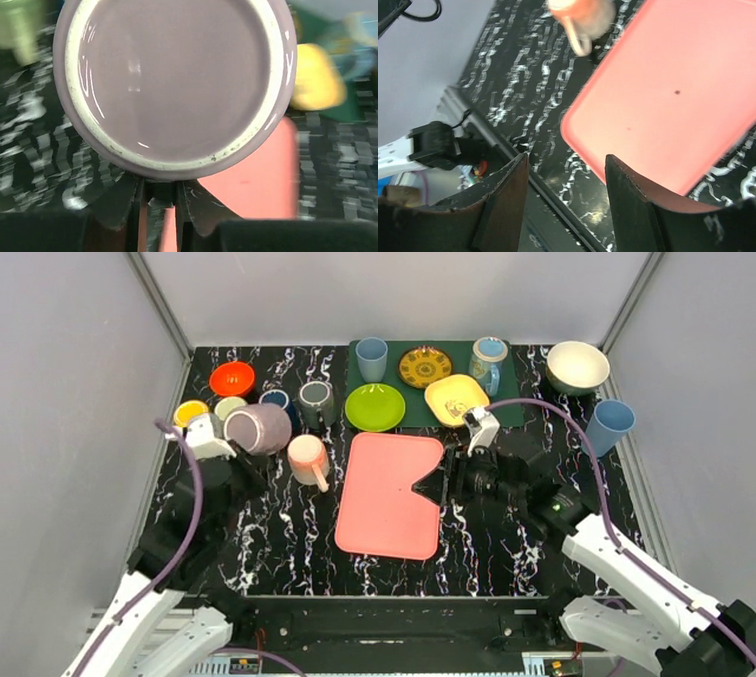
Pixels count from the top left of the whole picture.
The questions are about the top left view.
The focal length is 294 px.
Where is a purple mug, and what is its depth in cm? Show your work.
Pixel: (175, 57)
Opposite edges: (53, 62), (295, 62)
Size in pixels = 295 - 53 = 242 px
Real size: about 7.6 cm
Distance from the camera = focal length * real size / size in pixels = 294 * 7.6 / 242 = 9.2 cm
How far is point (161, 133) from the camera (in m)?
0.096
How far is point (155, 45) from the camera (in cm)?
9.1
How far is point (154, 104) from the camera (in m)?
0.094
